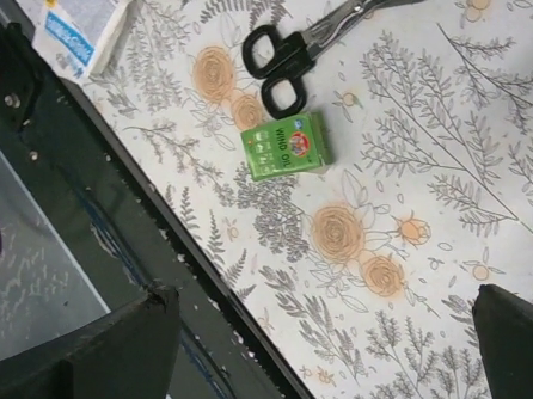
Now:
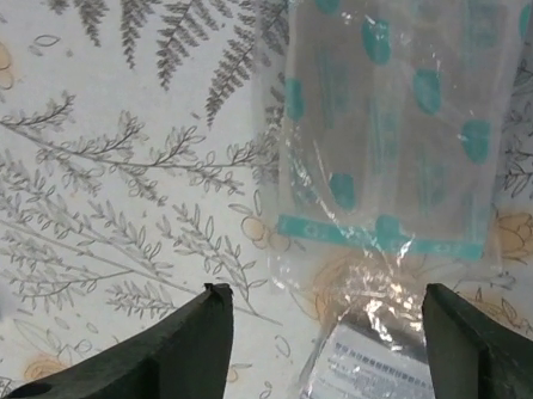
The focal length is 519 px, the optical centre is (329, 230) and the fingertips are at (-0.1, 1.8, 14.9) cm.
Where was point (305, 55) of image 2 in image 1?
out of view
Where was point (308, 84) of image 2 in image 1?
out of view
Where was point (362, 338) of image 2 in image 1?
out of view
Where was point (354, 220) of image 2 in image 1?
out of view
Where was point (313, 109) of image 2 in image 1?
out of view
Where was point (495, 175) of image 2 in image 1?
out of view
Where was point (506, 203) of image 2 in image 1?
out of view
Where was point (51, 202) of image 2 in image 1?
[442, 102]
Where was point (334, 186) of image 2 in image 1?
out of view
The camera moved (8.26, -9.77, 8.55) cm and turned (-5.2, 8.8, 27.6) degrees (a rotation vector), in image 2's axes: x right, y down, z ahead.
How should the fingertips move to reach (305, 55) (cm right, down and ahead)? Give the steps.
In image 1: out of view, so can't triangulate
Estimated depth ~ 14.4 cm
Right of the camera = (x - centre x) * depth / focal length = (305 - 329) * 14.4 / 519 = -0.7 cm
Down from the camera = (y - centre y) * depth / focal length = (55 - 230) * 14.4 / 519 = -4.9 cm
Offset = (right, down, depth) - fingertips = (-0.7, -4.9, 14.4) - (-0.1, 1.8, 14.9) = (-0.6, -6.7, -0.5) cm
Between the fingers? no
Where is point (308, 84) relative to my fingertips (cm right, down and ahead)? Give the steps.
In image 1: out of view, so can't triangulate
Estimated depth ~ 14.6 cm
Right of the camera = (x - centre x) * depth / focal length = (308 - 329) * 14.6 / 519 = -0.6 cm
Down from the camera = (y - centre y) * depth / focal length = (84 - 230) * 14.6 / 519 = -4.1 cm
Offset = (right, down, depth) - fingertips = (-0.6, -4.1, 14.6) - (-0.1, 1.8, 14.9) = (-0.5, -5.9, -0.3) cm
Between the fingers? no
